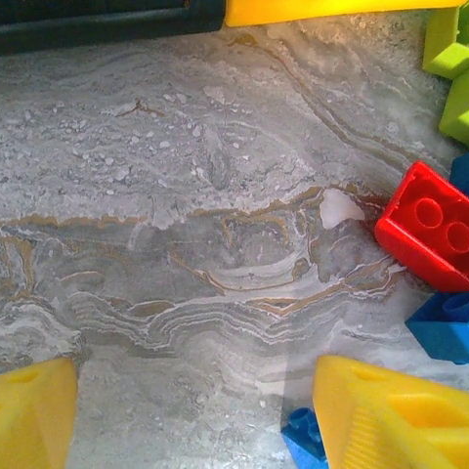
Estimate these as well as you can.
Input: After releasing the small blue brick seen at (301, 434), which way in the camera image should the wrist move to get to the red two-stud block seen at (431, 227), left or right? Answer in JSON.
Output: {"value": "right"}
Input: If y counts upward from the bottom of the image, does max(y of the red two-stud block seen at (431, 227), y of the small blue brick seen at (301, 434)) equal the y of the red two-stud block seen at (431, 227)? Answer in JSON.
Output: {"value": "yes"}
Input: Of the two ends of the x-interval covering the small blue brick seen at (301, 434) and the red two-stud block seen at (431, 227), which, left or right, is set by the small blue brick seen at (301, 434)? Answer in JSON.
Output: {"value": "left"}
